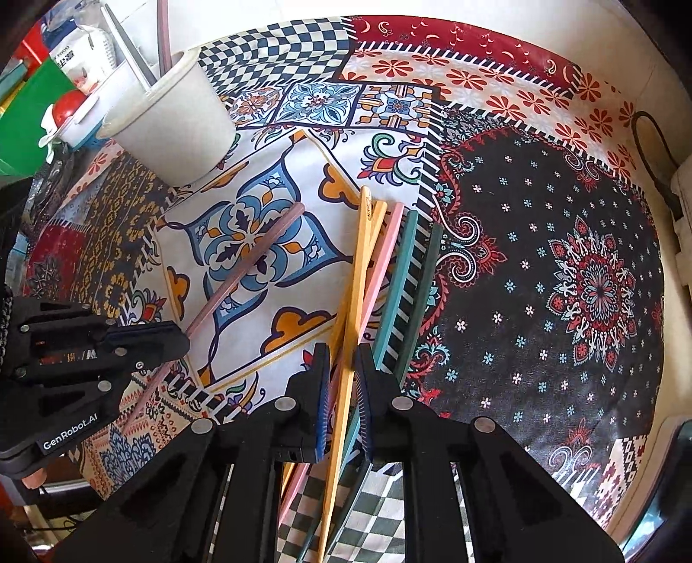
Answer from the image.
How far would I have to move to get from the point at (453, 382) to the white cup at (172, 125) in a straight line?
Roughly 9.2 in in a straight line.
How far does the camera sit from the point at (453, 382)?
I'd estimate 4.8 in.
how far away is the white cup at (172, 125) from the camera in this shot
About 5.2 in.
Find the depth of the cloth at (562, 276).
Around 4.8 in.
